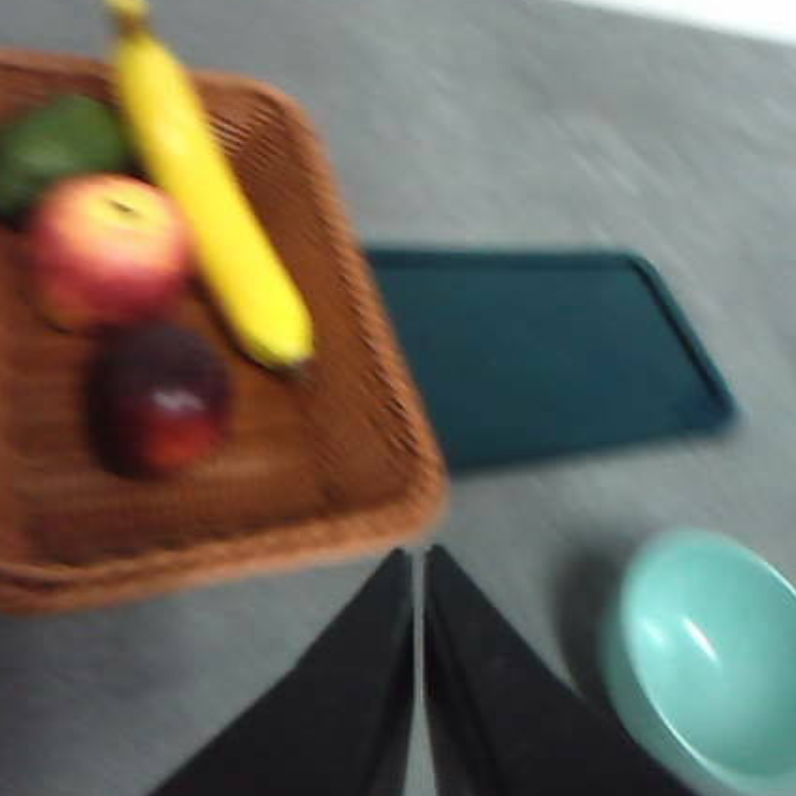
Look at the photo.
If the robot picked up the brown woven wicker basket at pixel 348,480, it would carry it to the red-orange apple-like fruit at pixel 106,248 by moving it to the left in the frame.
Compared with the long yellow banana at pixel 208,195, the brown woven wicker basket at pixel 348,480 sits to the right in the photo.
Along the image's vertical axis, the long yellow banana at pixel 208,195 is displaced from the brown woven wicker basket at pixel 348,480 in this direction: up.
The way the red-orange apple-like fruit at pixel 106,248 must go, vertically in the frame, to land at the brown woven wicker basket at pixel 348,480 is down.
